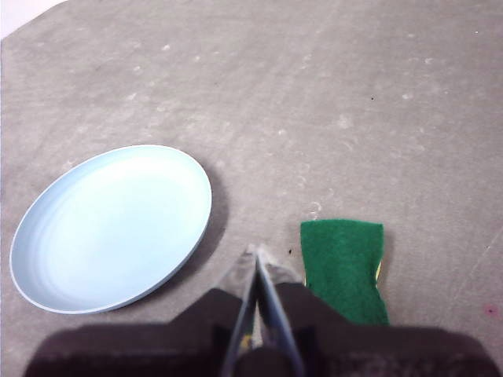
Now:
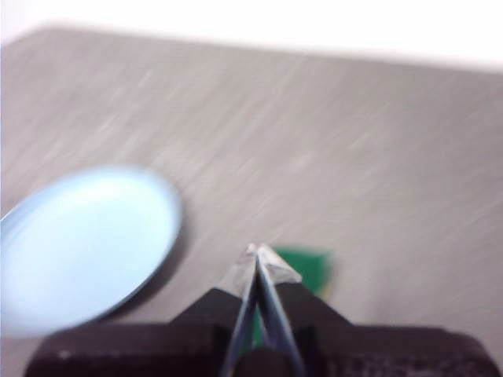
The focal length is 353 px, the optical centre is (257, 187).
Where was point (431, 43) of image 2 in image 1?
out of view
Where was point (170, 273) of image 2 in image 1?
[208, 252]
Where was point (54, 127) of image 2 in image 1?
[79, 105]
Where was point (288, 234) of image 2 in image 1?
[332, 204]
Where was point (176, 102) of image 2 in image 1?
[201, 69]
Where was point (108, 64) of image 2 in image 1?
[128, 34]
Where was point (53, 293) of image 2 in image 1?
[90, 277]
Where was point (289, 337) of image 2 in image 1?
on the gripper
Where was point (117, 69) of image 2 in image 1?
[137, 39]
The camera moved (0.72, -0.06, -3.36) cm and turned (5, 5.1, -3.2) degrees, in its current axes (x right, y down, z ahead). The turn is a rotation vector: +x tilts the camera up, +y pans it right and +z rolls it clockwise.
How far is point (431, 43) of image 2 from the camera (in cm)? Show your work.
Same point in image 1: out of view, so can't triangulate
Depth by eye ≈ 61.1 cm
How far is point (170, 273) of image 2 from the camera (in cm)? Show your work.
Same point in image 1: (208, 252)
Lens distortion: small
Corrected for the turn = (208, 252) rotated by (-5, -5.1, 3.2) degrees = (170, 282)
Disparity in y = 282 - 273 = 9 px, too small to triangulate
Depth by eye ≈ 35.3 cm
